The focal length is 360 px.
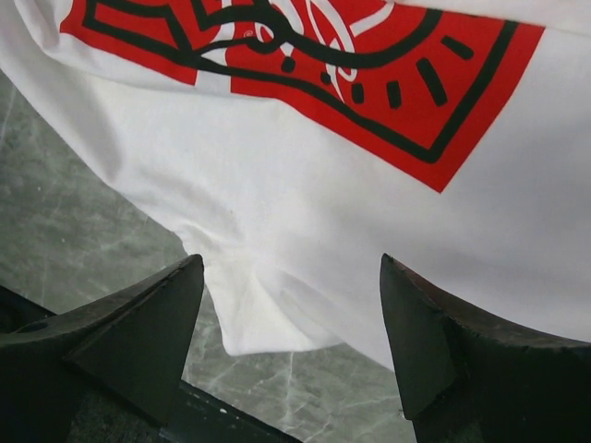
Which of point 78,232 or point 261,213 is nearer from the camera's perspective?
point 261,213

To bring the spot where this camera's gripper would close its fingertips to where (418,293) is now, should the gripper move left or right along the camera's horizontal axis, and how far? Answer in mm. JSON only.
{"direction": "right", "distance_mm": 37}

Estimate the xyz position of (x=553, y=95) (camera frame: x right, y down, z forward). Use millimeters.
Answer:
(117, -58, 168)

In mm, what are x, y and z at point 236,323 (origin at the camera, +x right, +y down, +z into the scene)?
(-46, 72, 250)

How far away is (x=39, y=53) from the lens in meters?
0.24

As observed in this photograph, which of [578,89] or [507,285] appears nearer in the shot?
[578,89]

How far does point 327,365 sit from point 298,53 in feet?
0.67

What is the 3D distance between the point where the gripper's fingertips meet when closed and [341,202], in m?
0.08

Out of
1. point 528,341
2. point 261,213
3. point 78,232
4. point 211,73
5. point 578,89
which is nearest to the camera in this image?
point 528,341

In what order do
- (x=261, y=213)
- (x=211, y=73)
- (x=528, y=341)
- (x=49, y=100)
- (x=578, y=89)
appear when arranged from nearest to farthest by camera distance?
(x=528, y=341)
(x=578, y=89)
(x=211, y=73)
(x=261, y=213)
(x=49, y=100)

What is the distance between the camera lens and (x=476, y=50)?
168 mm

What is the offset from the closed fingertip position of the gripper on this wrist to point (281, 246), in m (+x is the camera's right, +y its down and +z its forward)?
(-0.009, -0.001, 0.084)

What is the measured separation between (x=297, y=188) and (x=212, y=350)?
0.503 ft

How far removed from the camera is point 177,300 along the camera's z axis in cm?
11.9

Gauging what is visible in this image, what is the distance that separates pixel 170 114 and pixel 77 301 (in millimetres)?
195

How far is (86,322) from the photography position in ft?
0.26

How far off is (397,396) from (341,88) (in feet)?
0.68

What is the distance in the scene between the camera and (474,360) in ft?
0.21

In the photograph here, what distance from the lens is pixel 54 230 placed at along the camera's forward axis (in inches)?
11.48

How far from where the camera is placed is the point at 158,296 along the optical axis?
0.340ft

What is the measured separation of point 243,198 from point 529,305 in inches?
7.08

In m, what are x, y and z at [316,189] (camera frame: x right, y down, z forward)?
(0.008, -0.018, 0.216)

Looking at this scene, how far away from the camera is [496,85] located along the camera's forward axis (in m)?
0.17

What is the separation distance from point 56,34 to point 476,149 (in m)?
0.26

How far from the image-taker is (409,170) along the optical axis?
7.70 inches

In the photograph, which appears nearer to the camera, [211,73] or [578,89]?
[578,89]

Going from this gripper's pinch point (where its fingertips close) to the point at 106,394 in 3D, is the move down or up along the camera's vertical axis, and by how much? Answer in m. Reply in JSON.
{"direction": "down", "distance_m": 0.019}
